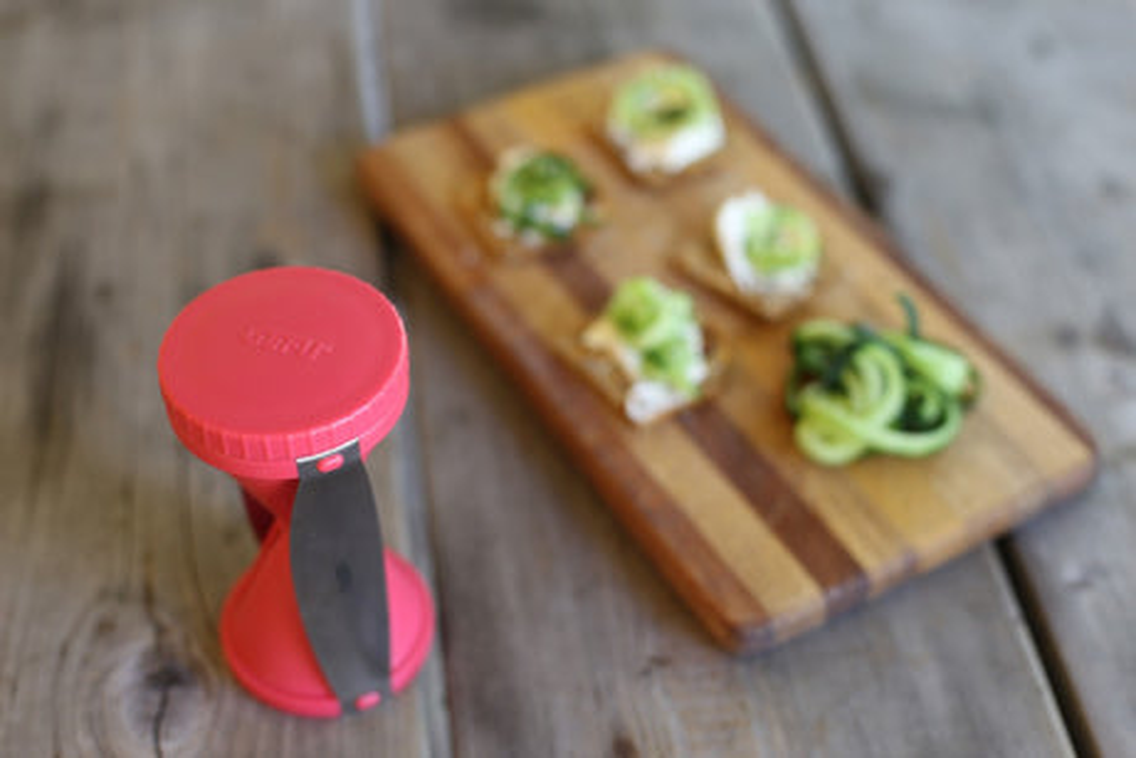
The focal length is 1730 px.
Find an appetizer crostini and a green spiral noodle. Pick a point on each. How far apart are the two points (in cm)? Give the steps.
Appetizer crostini: at (653, 349), depth ≈ 63.1 cm
Green spiral noodle: at (875, 391), depth ≈ 60.8 cm
Difference in the image plane ≈ 7.9 cm
Depth difference = 63.1 − 60.8 = 2.3 cm
Total distance = √(difference in the image plane² + depth difference²) = √(7.9² + 2.3²) = 8.2 cm
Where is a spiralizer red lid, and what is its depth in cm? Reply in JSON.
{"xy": [282, 369], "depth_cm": 46.5}
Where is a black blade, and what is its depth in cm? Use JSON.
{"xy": [342, 576], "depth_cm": 51.6}
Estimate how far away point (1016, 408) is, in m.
0.631
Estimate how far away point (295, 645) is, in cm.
54.3
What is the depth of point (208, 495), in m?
0.609
